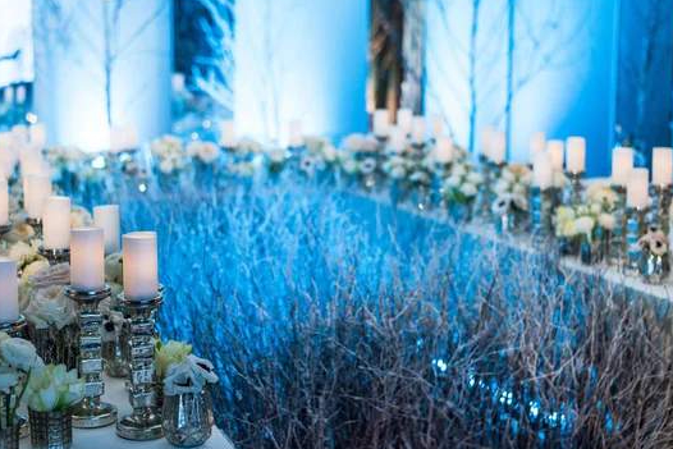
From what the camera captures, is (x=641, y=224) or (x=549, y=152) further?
(x=549, y=152)

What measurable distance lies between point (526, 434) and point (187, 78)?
5539 millimetres

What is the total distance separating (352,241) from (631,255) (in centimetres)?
90

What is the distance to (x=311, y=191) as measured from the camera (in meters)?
4.68

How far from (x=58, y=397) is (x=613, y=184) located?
2.29 metres

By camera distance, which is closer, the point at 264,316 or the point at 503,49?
the point at 264,316

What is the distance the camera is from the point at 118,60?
7.15 metres

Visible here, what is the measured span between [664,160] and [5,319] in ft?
7.25

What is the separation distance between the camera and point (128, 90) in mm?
7201

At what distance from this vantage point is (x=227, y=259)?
127 inches

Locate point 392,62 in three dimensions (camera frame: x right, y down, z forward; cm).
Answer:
(58, -168, 1030)

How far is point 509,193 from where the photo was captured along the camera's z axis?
382cm

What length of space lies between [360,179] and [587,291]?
233 cm

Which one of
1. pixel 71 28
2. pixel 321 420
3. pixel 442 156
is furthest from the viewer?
pixel 71 28

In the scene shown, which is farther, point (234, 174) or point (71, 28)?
point (71, 28)

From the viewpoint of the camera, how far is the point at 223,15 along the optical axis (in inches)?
300

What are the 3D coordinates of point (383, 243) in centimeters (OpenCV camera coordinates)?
(18, 7, 375)

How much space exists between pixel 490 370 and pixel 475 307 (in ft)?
0.56

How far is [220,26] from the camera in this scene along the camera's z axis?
7547 millimetres

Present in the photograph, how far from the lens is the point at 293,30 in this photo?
7.35 m

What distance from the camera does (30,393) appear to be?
158 cm

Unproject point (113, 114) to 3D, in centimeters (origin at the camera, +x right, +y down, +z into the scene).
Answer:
(-160, -79, 715)

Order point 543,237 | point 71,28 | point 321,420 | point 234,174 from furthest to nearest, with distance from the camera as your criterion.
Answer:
point 71,28 → point 234,174 → point 543,237 → point 321,420
